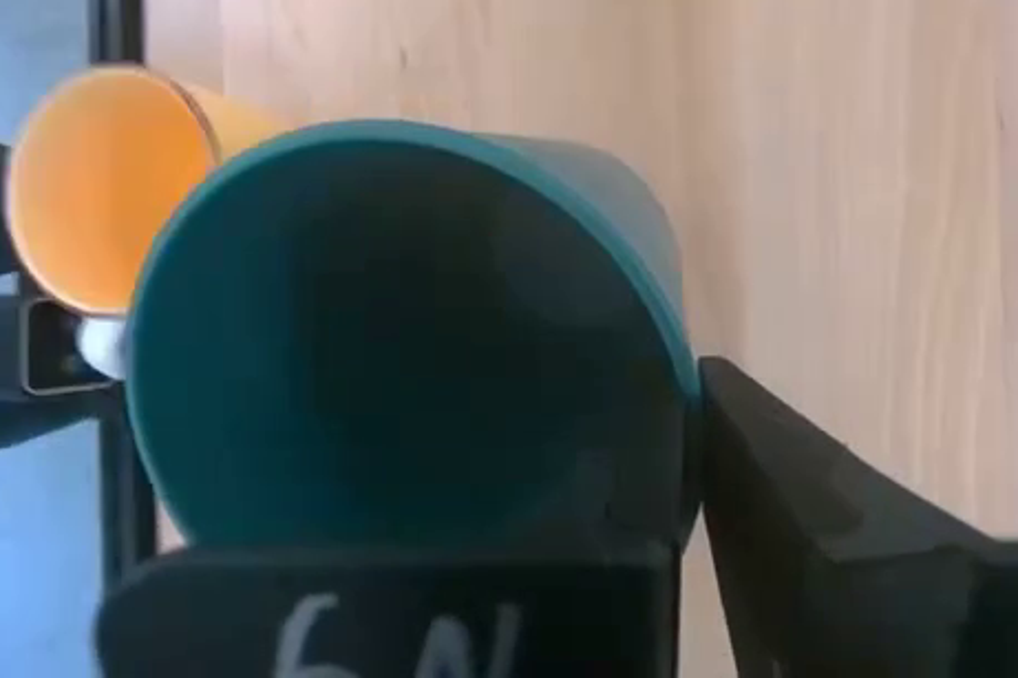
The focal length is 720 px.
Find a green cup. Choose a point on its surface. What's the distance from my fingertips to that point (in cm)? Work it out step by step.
Where the fingertips would meet: pixel (682, 404), depth ≈ 10.9 cm
Green cup: pixel (407, 350), depth ≈ 15.8 cm
Forward = object depth - fingertip depth = 15.8 - 10.9 = 4.9 cm
Right of the fingertips ≈ -5.6 cm
Down from the fingertips ≈ -0.4 cm
Total distance = sqrt(forward^2 + right^2 + down^2) = sqrt(4.9^2 + (-5.6)^2 + (-0.4)^2) = 7.5 cm
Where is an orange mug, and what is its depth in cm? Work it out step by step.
Pixel: (129, 135)
Opposite edges: (28, 270), (189, 85)
Apparent span = sqrt((189 - 28)^2 + (270 - 85)^2) = 245 px
Real span ≈ 8.5 cm
Depth = focal length * real span / apparent span = 720 * 8.5 / 245 = 25.0 cm
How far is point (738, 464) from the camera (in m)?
0.075
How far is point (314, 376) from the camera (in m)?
0.135
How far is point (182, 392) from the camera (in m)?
0.107
